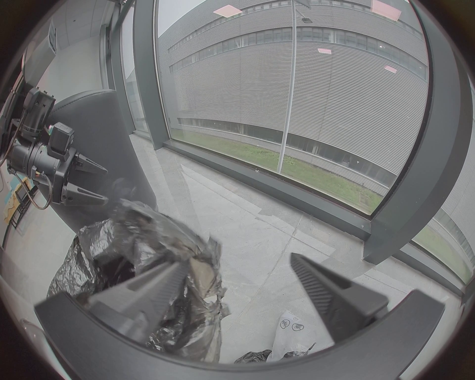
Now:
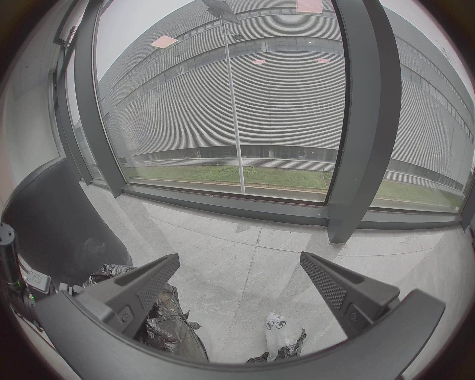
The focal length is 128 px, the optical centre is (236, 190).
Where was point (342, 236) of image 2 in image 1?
[376, 258]
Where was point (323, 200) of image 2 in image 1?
[369, 213]
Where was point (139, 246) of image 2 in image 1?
[169, 200]
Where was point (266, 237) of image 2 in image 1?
[303, 231]
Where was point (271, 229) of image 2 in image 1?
[310, 224]
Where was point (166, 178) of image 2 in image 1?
[212, 141]
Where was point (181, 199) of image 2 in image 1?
[224, 166]
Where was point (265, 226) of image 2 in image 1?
[305, 219]
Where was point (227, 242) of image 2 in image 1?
[263, 222]
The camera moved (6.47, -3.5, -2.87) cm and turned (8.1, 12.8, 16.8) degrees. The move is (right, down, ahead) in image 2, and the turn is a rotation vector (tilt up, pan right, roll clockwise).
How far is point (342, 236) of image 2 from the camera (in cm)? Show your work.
Match in image 1: (376, 258)
Lens distortion: too large to triangulate
Depth by eye ≈ 33.1 cm
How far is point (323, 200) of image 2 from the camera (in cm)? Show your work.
Match in image 1: (369, 213)
Lens distortion: too large to triangulate
Depth by eye ≈ 45.4 cm
